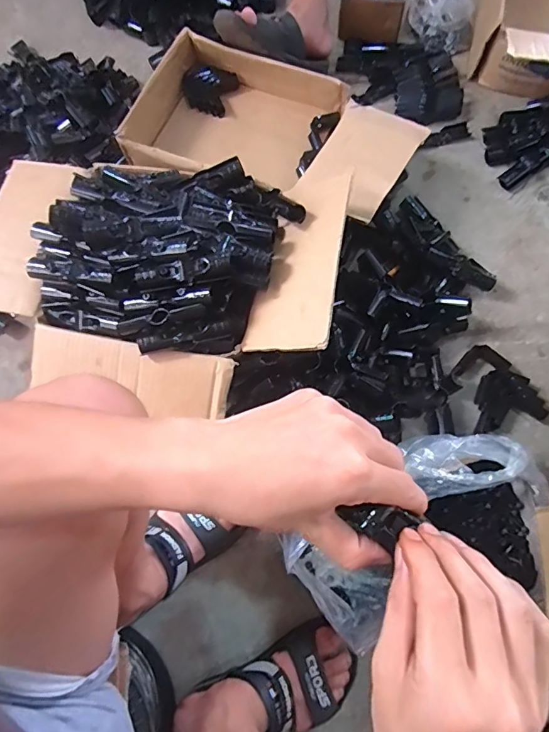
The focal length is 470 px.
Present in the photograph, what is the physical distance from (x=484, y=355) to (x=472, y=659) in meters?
0.602

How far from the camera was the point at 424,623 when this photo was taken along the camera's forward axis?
0.774ft

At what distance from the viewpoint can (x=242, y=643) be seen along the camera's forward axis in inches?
27.37

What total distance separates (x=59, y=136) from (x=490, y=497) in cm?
95.6

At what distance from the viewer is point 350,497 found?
10.30 inches

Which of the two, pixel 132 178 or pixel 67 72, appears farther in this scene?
pixel 67 72

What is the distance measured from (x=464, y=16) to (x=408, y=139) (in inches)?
18.37

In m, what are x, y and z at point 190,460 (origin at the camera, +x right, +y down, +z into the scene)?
(-0.048, 0.053, 0.272)

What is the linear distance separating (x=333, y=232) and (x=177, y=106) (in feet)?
1.665

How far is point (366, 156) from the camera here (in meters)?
0.716

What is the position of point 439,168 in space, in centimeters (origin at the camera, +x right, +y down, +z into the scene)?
(32.1, -38.3, 88.6)

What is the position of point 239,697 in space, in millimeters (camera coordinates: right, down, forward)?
(-42, 400, 592)

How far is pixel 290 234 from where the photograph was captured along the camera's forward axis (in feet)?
2.229

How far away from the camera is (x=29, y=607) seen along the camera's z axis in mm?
388

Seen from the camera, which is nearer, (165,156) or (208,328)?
(208,328)

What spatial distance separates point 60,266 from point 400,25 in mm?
845

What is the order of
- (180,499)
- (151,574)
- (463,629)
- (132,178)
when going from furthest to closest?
1. (132,178)
2. (151,574)
3. (180,499)
4. (463,629)

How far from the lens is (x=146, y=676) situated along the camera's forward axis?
71.7 cm

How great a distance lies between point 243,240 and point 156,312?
0.154 m

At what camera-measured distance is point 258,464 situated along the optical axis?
266 millimetres

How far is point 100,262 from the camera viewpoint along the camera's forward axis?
656 mm

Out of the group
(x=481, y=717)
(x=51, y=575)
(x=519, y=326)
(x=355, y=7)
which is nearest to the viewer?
(x=481, y=717)

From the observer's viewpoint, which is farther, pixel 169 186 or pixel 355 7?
pixel 355 7
